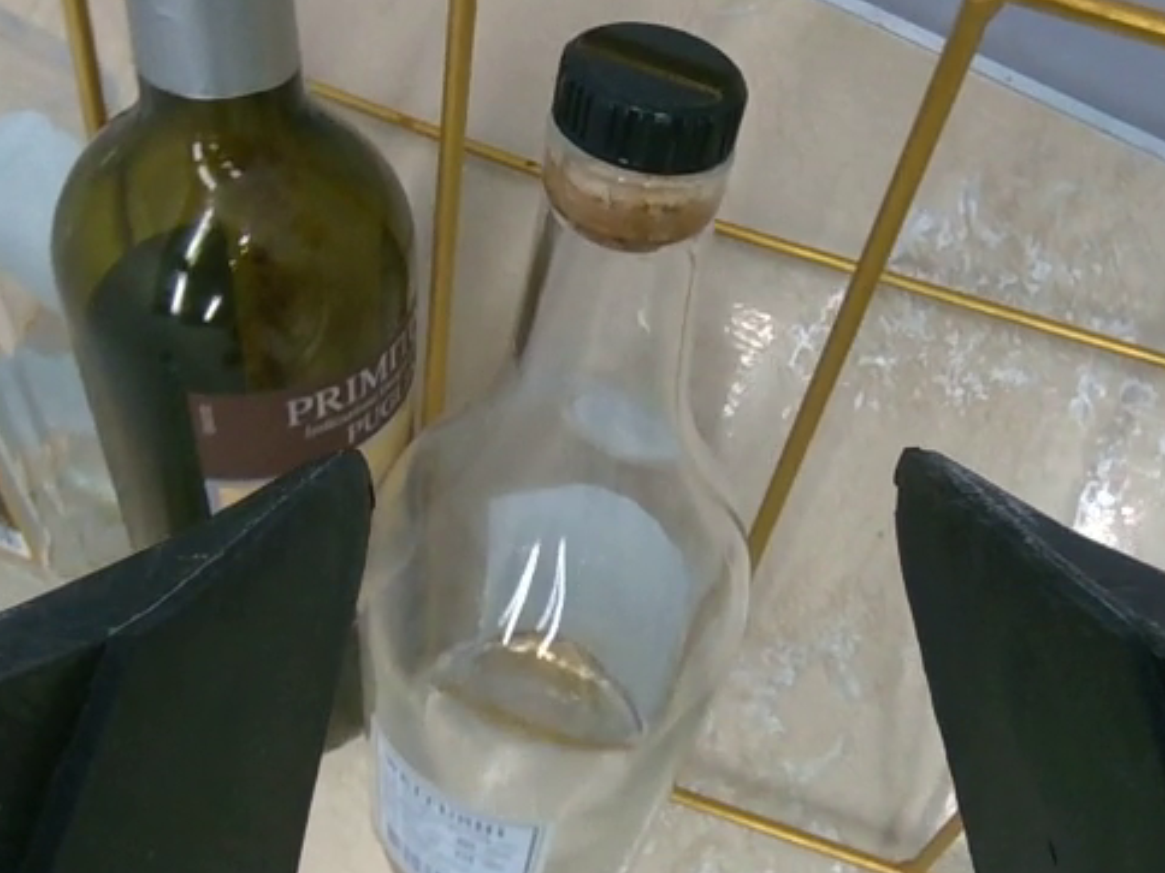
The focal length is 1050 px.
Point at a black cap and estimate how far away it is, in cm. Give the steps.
Position in the image: (651, 87)
Endpoints: (556, 75), (741, 121)
Apparent size = √((741 − 556)² + (121 − 75)²) = 191 px
Physical size ≈ 2.7 cm
Distance from the camera = focal length × physical size / apparent size = 1050 × 2.7 / 191 = 14.8 cm
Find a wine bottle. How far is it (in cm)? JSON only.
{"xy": [232, 236], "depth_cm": 19.8}
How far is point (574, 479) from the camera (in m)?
0.204
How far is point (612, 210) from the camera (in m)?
0.155
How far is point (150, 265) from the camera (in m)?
0.198
